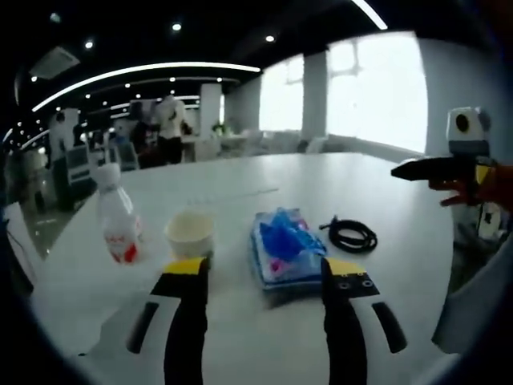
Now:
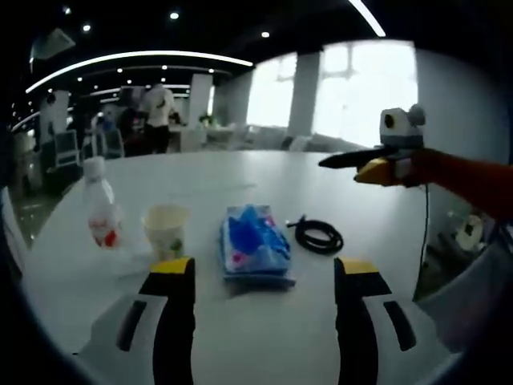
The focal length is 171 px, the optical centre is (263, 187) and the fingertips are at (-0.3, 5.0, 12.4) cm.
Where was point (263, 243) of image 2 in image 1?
[303, 247]
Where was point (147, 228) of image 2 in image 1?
[171, 240]
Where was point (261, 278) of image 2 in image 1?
[305, 285]
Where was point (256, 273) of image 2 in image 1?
[298, 281]
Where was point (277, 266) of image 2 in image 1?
[319, 270]
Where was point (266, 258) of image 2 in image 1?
[308, 264]
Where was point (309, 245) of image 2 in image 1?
[344, 245]
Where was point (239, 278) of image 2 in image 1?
[280, 288]
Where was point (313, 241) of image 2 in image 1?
[347, 241]
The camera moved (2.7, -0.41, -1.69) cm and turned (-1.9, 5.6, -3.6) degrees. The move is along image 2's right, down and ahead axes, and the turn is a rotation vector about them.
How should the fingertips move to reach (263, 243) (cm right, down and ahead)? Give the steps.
In image 1: (303, 247)
Lens distortion: too large to triangulate
Depth ≈ 22.7 cm
Right of the camera ≈ 0.0 cm
Down from the camera ≈ 7.6 cm
From the fingertips = (right, down, depth) - fingertips = (0.0, 7.6, 22.7) - (-0.3, 5.0, 12.4) = (0.3, 2.6, 10.3) cm
Between the fingers? no
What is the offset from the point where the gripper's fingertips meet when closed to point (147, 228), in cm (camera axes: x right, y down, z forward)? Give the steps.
In image 1: (171, 240)
Lens distortion: too large to triangulate
Depth ≈ 18.4 cm
Right of the camera ≈ -15.5 cm
Down from the camera ≈ 5.4 cm
From the fingertips = (right, down, depth) - fingertips = (-15.5, 5.4, 18.4) - (-0.3, 5.0, 12.4) = (-15.2, 0.4, 6.0) cm
Between the fingers? no
